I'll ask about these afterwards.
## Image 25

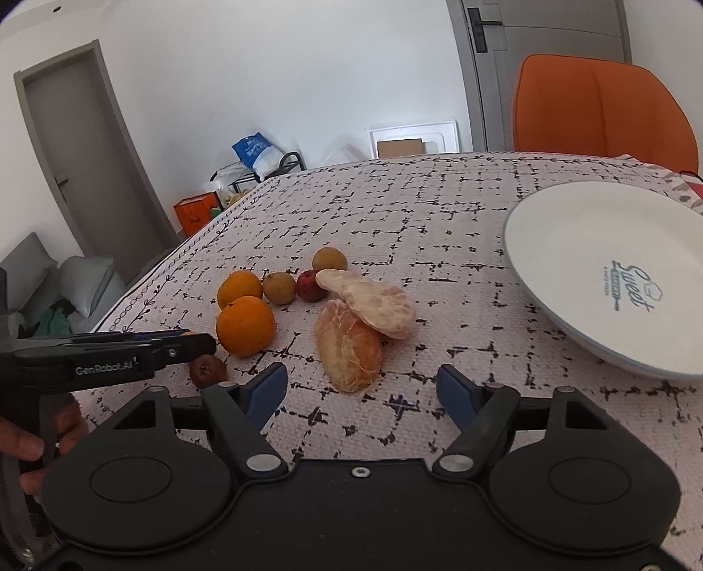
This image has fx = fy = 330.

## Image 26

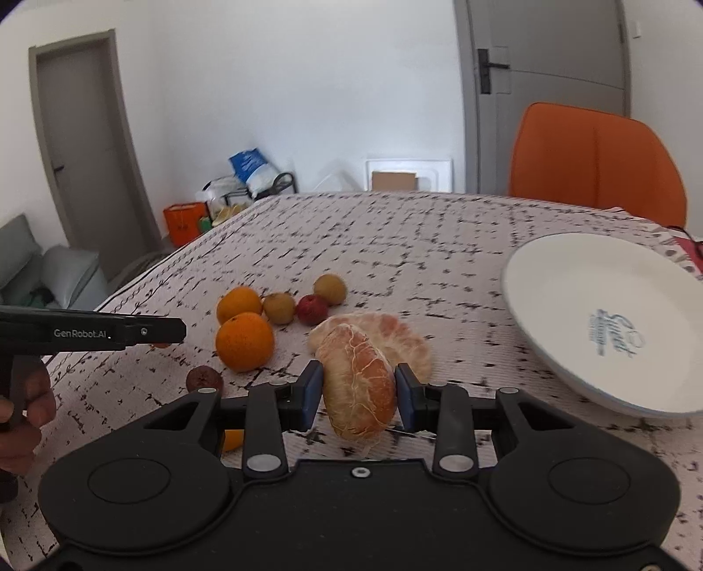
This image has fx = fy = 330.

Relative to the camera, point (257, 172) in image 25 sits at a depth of 175.6 centimeters.
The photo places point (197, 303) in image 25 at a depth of 29.0 centimeters.
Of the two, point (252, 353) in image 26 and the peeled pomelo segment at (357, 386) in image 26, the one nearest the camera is the peeled pomelo segment at (357, 386) in image 26.
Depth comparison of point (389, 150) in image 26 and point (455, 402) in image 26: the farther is point (389, 150) in image 26.
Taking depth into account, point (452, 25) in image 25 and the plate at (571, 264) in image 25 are 153.5 centimeters apart.
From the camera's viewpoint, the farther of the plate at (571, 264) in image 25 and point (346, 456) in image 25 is the plate at (571, 264) in image 25.
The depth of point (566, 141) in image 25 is 52.8 centimeters.
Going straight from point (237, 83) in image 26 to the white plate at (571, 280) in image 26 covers 215.9 centimeters.
